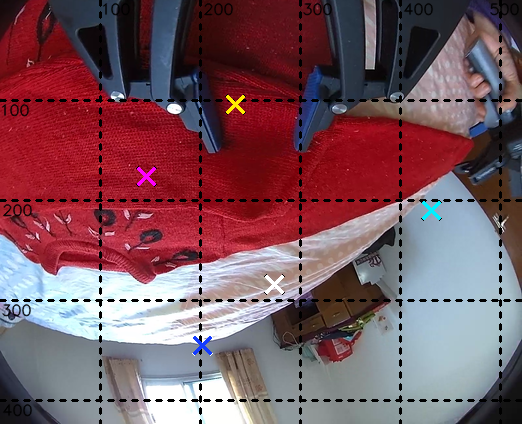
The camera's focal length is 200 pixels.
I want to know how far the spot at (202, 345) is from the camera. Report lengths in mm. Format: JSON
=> {"estimate_mm": 1559}
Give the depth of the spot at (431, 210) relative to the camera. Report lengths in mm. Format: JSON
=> {"estimate_mm": 1235}
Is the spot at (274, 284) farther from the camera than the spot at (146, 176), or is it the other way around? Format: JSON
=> {"estimate": "spot at (274, 284)"}
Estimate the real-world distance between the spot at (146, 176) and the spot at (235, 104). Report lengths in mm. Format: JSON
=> {"estimate_mm": 74}
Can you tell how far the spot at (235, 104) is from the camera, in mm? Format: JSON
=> {"estimate_mm": 104}
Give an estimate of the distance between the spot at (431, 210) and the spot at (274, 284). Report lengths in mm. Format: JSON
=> {"estimate_mm": 1710}
